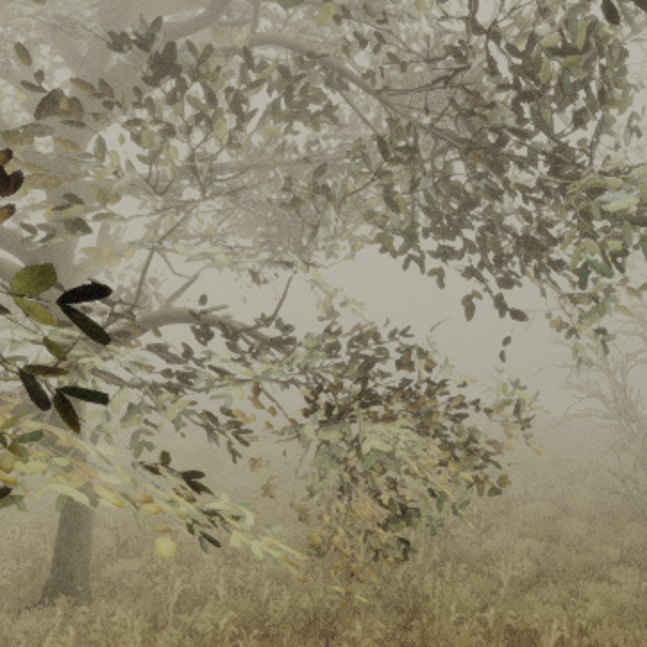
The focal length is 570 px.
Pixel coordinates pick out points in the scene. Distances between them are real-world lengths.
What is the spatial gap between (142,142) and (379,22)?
2018mm

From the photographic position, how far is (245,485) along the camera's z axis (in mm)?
13396

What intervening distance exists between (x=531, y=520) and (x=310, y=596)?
21.1ft

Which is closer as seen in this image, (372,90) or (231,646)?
(372,90)

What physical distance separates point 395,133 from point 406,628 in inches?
225

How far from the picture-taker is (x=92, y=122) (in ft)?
24.8

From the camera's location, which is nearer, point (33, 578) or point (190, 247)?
point (190, 247)

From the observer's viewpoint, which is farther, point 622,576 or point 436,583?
point 622,576

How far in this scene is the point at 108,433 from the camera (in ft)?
18.9

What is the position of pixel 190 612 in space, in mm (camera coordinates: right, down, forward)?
(-1624, 3690, 7575)

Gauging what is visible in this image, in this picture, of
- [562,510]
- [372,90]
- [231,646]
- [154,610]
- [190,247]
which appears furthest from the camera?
[562,510]

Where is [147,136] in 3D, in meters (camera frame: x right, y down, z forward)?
(-1.32, -1.45, 4.77)

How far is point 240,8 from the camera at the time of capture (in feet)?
29.7

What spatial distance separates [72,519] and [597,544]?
27.9 feet

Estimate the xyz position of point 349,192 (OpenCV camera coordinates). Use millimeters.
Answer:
(273, -1176, 5193)

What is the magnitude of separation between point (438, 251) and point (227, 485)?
9005mm

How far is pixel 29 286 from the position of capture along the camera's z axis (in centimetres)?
210

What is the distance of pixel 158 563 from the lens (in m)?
8.07

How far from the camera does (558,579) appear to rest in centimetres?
849

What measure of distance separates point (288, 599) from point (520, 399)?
377cm

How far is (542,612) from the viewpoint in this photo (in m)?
6.70

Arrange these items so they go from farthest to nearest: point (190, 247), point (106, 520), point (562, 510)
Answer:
point (562, 510), point (106, 520), point (190, 247)
